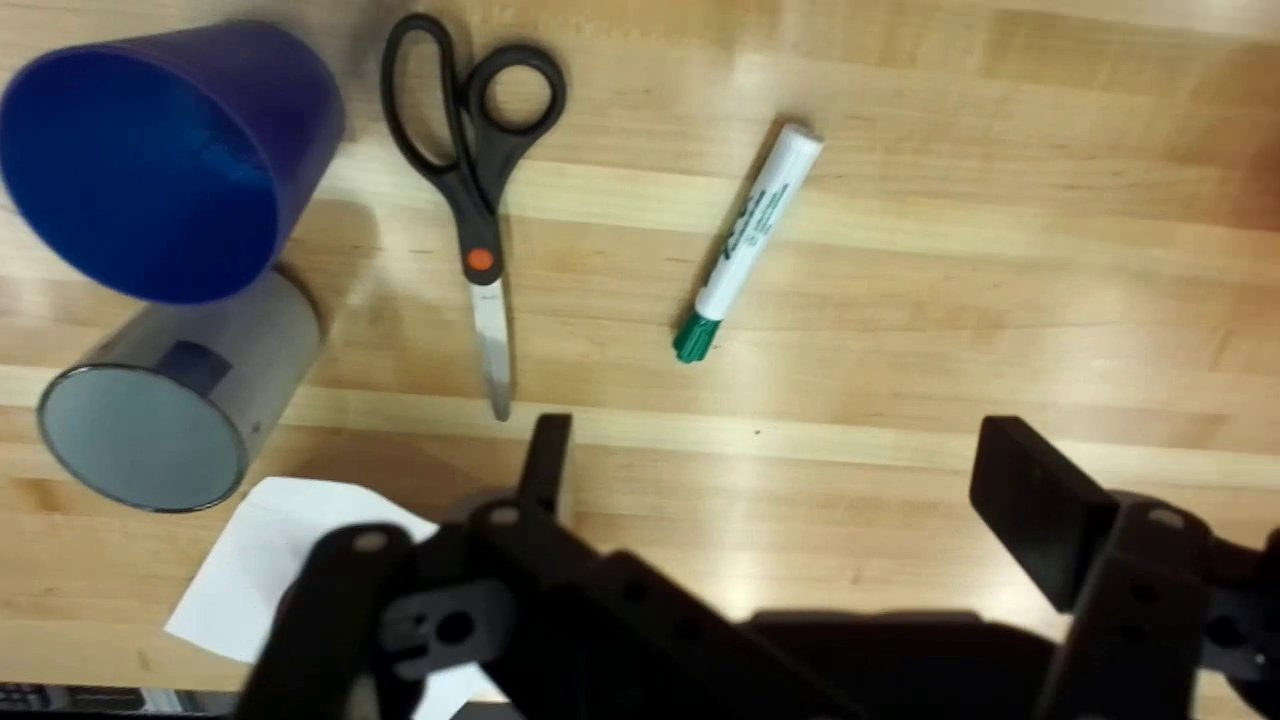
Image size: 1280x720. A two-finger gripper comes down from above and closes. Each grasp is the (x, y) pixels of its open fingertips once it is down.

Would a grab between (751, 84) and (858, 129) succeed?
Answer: No

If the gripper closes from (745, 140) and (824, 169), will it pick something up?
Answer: No

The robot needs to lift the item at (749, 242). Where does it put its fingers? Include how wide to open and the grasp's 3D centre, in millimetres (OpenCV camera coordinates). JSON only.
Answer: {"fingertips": [[700, 233], [773, 261]], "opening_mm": 38, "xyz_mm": [44, -52, 338]}

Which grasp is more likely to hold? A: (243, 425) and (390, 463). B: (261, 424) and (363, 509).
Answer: B

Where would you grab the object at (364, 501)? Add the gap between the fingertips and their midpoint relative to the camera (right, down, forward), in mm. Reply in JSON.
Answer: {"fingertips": [[243, 452], [383, 490]], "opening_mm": 75, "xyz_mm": [-180, 61, 404]}

